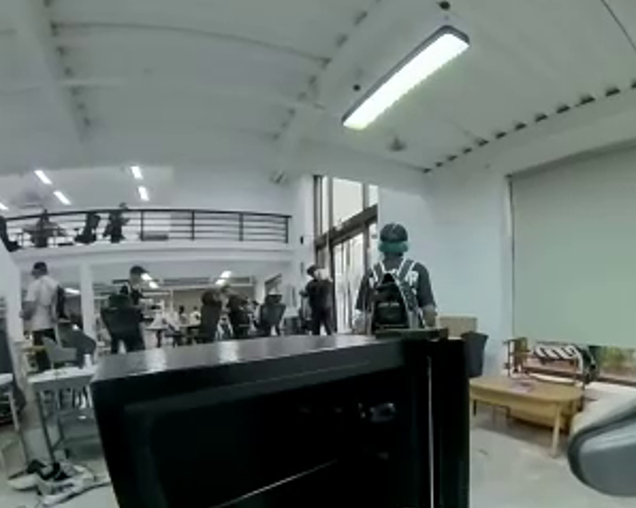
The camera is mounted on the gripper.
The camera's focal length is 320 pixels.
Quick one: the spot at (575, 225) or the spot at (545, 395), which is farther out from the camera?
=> The spot at (575, 225).
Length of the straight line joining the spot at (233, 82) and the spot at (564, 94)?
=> Roughly 266 cm.
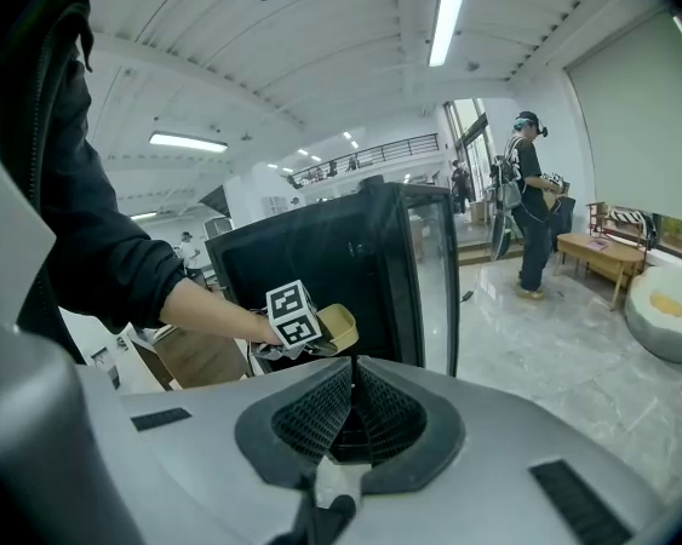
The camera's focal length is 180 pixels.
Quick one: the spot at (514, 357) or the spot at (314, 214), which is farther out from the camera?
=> The spot at (514, 357).
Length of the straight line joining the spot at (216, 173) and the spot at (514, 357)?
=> Roughly 556 cm.
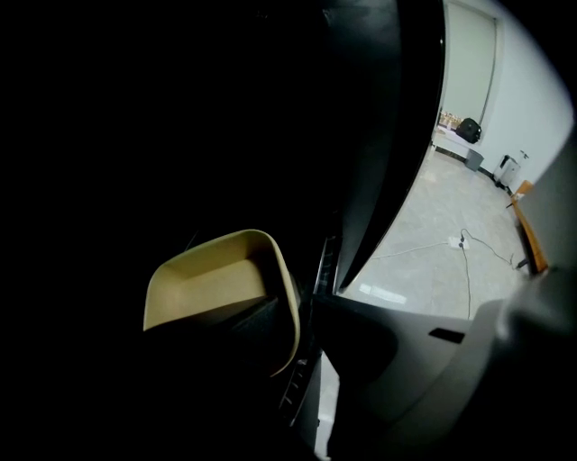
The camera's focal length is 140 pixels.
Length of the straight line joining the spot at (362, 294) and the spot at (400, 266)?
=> Roughly 32 cm.
